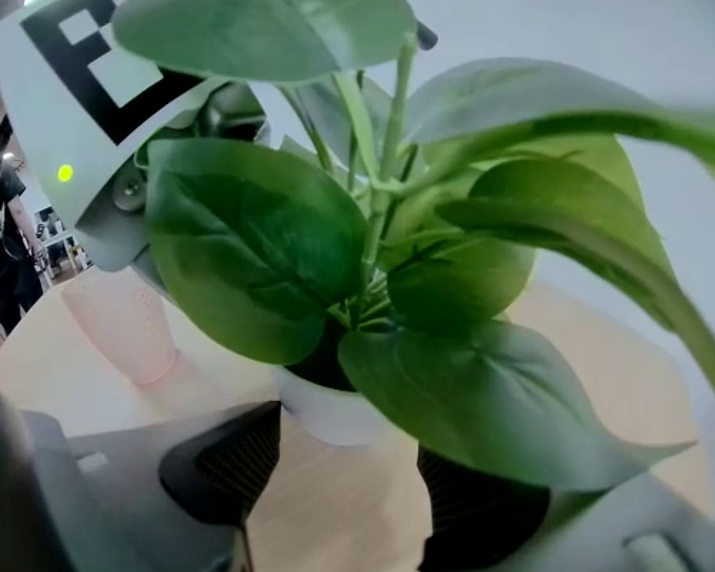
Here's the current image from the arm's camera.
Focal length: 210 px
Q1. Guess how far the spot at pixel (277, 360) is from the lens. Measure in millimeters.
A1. about 70 mm

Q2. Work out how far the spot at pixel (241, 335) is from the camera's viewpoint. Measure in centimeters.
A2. about 6.5 cm

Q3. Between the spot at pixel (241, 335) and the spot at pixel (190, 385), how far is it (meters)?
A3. about 0.137 m

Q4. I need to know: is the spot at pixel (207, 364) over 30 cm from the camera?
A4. nope

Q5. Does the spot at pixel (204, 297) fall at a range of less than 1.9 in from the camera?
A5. nope

